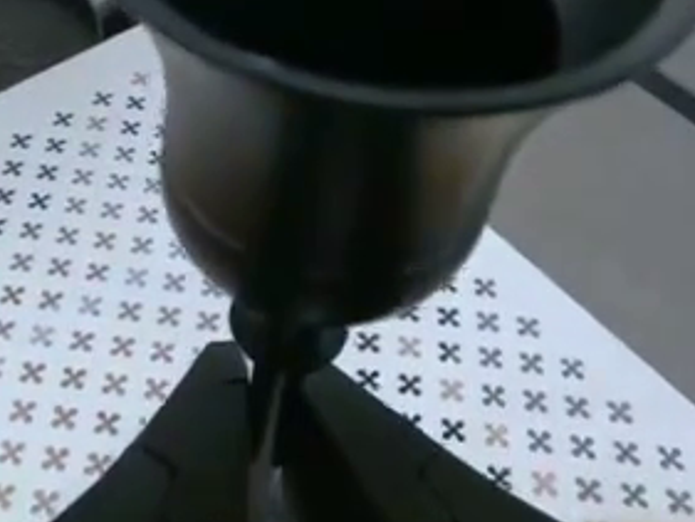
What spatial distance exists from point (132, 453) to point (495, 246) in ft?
0.647

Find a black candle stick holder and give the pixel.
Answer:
(387,40)

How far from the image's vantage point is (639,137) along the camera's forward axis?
5.869 ft

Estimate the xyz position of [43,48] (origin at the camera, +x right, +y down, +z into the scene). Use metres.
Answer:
(-0.146, -0.103, 0.369)

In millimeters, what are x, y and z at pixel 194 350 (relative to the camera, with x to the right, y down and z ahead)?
(-43, 25, 220)

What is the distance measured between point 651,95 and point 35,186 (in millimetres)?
1810

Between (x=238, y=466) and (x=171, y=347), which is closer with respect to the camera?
(x=238, y=466)

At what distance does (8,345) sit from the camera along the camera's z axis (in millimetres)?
210

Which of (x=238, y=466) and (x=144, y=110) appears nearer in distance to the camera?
(x=238, y=466)

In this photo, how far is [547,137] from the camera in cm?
173.9

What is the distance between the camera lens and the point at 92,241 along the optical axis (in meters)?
0.233

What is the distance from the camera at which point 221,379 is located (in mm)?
89

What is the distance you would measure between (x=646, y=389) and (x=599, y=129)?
162.4 centimetres

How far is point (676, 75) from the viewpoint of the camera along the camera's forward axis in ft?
6.278

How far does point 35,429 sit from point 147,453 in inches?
5.75

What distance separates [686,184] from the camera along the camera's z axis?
5.690 ft

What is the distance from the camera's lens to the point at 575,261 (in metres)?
1.576

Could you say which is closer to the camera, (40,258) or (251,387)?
(251,387)
